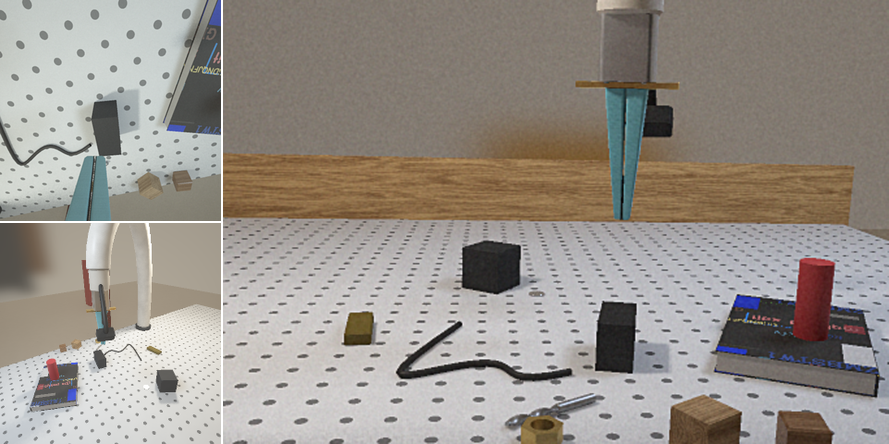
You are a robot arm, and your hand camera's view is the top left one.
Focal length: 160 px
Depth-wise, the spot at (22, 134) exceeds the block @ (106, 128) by 0.06 m.
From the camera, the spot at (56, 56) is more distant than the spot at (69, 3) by 0.03 m.
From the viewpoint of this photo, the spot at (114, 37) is 0.18 m away.
